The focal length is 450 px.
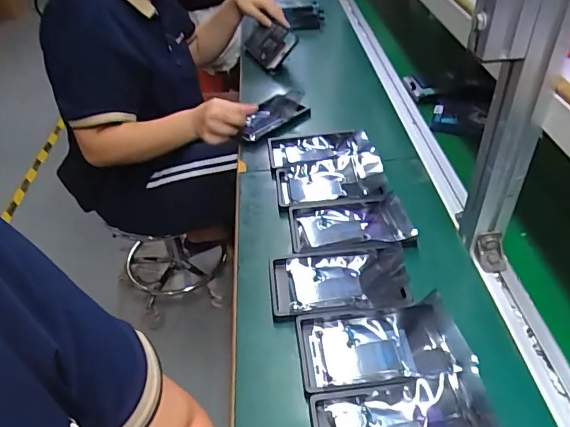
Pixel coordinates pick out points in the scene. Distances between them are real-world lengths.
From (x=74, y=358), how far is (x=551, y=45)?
45.9 cm

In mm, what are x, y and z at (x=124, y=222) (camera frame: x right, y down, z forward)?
(-390, 21, 1105)

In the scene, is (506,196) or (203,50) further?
(203,50)

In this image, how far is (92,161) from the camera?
0.898m

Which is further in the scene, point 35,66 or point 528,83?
point 35,66

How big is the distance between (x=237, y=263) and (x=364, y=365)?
206mm

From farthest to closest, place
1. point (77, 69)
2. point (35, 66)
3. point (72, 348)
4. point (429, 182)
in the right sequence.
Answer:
point (35, 66)
point (77, 69)
point (429, 182)
point (72, 348)

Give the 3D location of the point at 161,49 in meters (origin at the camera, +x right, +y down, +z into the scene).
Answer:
(-0.253, -0.334, 0.928)

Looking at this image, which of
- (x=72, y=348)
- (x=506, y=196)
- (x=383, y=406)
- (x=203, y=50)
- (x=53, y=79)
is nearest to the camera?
(x=72, y=348)

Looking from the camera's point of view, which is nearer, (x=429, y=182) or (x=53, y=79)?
(x=429, y=182)

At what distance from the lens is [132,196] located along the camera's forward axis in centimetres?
104.3

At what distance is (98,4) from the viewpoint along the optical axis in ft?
2.621

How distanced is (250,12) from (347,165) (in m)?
0.547

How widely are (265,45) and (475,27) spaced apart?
0.720 m

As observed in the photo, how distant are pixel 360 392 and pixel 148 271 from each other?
117.9 centimetres

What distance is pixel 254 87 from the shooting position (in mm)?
1077

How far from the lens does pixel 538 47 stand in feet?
1.359

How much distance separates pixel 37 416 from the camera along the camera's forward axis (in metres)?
0.223

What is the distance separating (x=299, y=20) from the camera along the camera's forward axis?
3.893ft

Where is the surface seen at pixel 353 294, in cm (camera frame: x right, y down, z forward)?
(8.0, 9.5, 52.9)

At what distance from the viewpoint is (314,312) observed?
514mm

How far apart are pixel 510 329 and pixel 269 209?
347 millimetres

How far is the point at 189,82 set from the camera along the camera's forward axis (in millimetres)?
968
